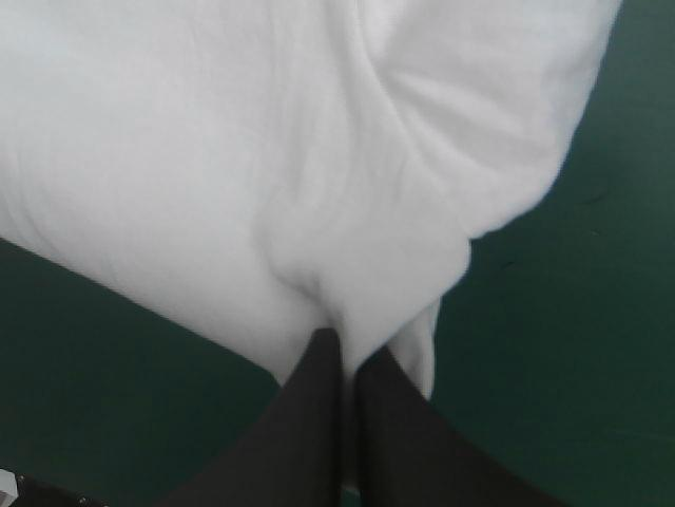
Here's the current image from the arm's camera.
### Compare the depth of the point at x=353, y=17 and the T-shirt near x=264, y=160. Which is farther?
The T-shirt near x=264, y=160 is more distant.

### Compare the depth of the point at x=33, y=432 and the point at x=557, y=423. Which is farther?
The point at x=33, y=432 is more distant.

### Compare the depth of the point at x=527, y=488 and the point at x=531, y=150. Which is farther?
The point at x=531, y=150 is more distant.

### Compare the depth of the point at x=486, y=273 and the point at x=332, y=395. Which is farther?
The point at x=486, y=273 is more distant.

